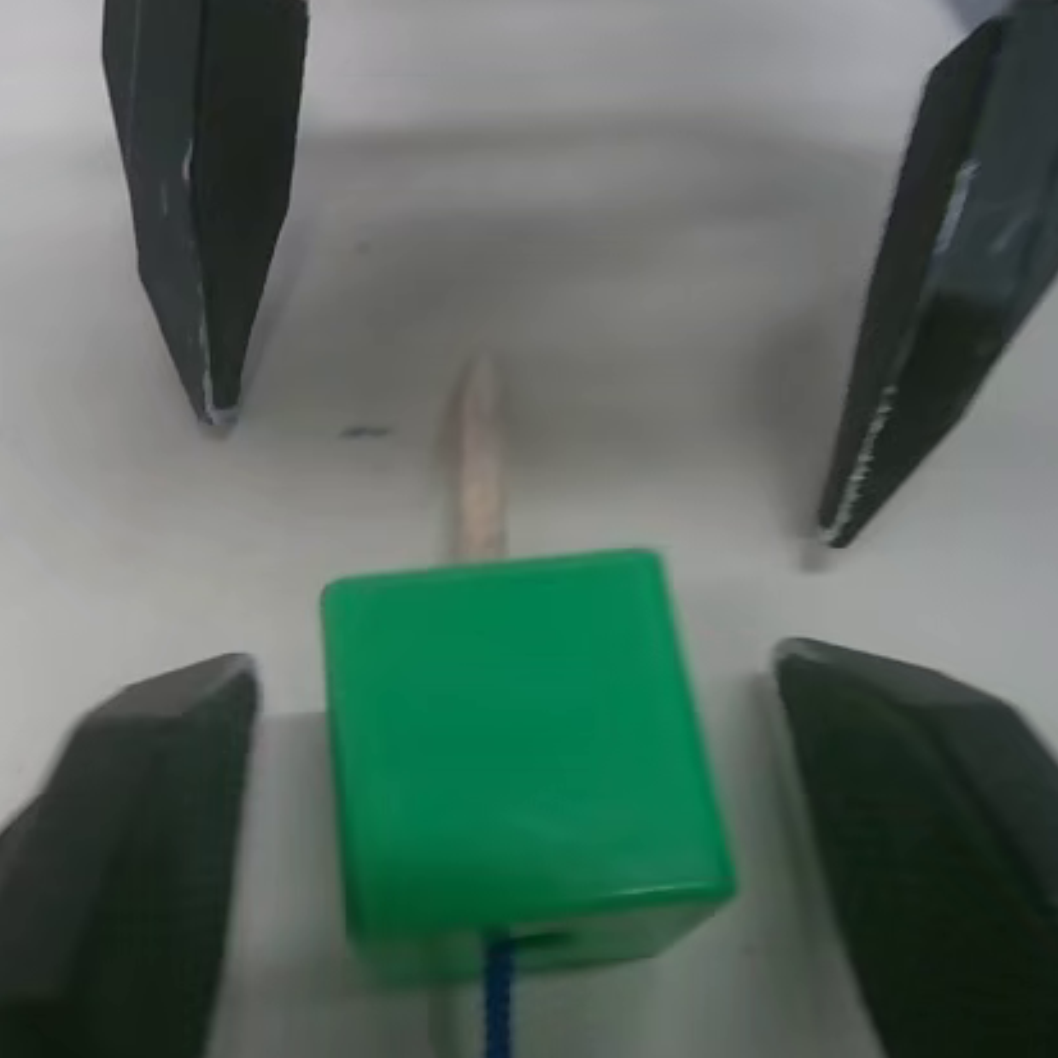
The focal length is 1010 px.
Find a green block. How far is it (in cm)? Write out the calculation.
Position in the image: (518, 739)
Edges: (339, 786), (701, 744)
Apparent size = √((701 − 339)² + (786 − 744)²) = 364 px
Actual size ≈ 2.9 cm
Depth = focal length × actual size / apparent size = 1010 × 2.9 / 364 = 8.0 cm
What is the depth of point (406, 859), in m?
0.076
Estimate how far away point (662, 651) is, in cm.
8.4
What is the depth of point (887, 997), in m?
0.074
